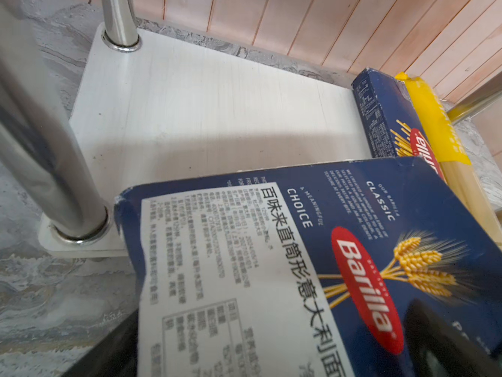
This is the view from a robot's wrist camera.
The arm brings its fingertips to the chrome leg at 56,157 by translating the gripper 7.8 cm to the left, 5.2 cm up and 1.8 cm forward.
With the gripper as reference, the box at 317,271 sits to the right.
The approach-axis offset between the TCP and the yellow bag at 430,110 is 28.3 cm.
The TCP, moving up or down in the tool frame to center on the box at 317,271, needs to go 0.9 cm up.
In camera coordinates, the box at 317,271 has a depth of 10.1 cm.
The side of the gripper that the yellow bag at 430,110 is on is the right.
